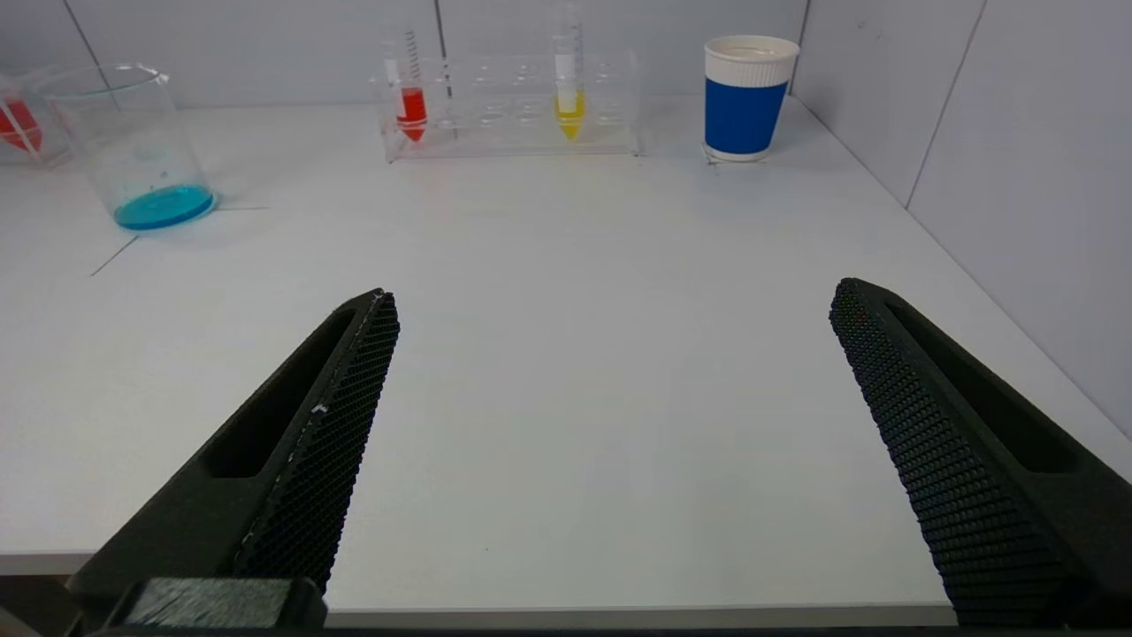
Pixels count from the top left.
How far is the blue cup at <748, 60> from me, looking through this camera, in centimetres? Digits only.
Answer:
45.4
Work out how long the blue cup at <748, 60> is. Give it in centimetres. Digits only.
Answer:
11.0
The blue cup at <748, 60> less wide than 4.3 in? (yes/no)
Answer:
yes
